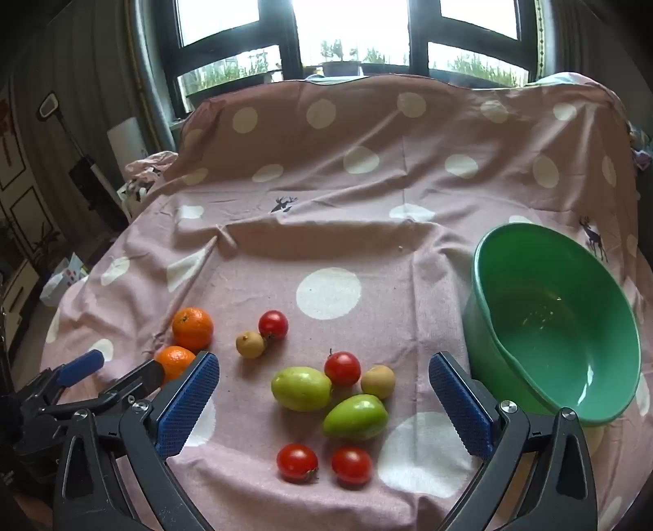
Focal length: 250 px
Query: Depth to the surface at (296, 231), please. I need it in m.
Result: Estimated at 0.305 metres.
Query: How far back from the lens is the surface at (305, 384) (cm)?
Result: Estimated at 16.2 centimetres.
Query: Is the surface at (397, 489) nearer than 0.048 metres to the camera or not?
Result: nope
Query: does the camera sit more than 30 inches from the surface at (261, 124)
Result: nope
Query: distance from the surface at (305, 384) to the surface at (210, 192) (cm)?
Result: 44.1 centimetres or so.
